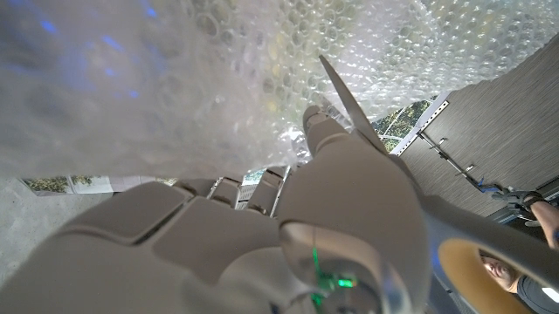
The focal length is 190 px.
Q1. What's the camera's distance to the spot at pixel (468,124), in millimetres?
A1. about 1537 mm

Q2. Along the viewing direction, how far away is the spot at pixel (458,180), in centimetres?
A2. about 162.5 cm

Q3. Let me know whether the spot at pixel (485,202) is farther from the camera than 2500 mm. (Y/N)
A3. N

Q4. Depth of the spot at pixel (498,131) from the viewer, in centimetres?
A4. about 139.3 cm

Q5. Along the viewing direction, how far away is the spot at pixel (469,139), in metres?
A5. about 1.539 m

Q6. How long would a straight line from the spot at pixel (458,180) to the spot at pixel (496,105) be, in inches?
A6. about 22.2 in

